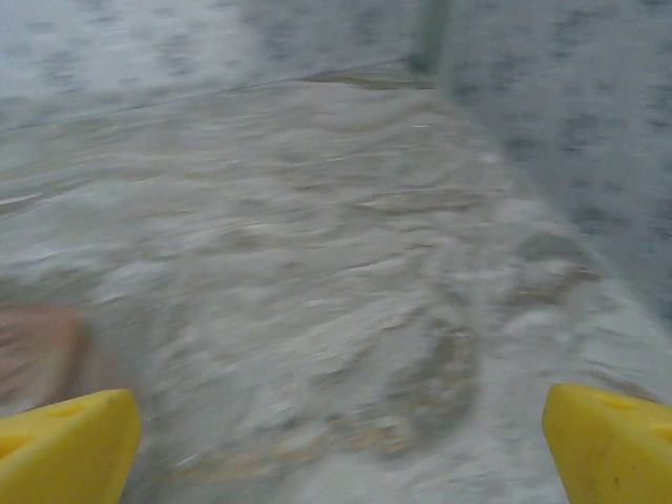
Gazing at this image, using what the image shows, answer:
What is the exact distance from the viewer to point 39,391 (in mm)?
173

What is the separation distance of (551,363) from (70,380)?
28.1 cm

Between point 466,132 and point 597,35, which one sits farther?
point 466,132

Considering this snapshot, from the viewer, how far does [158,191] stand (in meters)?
0.369

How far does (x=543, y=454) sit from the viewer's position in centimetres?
23.5

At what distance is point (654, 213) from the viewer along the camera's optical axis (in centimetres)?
33.5

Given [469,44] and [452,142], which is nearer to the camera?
[452,142]

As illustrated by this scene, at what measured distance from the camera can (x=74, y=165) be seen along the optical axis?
1.275 ft

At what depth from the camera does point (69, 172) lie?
1.254ft

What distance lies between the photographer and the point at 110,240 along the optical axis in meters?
0.332

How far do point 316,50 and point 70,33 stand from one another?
10.35 inches

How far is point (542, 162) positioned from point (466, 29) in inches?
7.57

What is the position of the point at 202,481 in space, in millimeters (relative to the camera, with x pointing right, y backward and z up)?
(-76, -227, -128)

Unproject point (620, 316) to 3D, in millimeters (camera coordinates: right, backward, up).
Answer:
(207, -298, -47)

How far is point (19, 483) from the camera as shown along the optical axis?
6.2 centimetres

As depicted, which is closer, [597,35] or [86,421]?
[86,421]

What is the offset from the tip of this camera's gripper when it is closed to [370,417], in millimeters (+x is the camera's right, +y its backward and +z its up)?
(19, -157, -66)

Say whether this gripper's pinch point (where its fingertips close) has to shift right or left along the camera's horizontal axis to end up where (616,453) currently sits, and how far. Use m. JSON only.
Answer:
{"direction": "right", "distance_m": 0.048}

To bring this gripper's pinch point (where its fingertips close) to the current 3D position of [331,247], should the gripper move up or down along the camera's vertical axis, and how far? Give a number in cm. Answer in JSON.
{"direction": "up", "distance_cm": 4.0}

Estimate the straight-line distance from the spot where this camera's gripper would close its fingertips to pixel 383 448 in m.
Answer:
0.169

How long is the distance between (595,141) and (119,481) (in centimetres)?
42.6

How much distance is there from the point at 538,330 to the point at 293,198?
222mm

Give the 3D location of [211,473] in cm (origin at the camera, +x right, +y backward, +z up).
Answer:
(-7.1, -23.0, -12.5)

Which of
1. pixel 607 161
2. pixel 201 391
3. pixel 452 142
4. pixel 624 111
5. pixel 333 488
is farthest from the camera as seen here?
pixel 452 142

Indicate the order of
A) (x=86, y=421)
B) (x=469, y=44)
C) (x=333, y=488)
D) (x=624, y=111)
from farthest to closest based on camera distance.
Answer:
(x=469, y=44) → (x=624, y=111) → (x=333, y=488) → (x=86, y=421)

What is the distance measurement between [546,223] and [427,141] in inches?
5.62

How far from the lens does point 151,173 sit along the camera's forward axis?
0.384 m
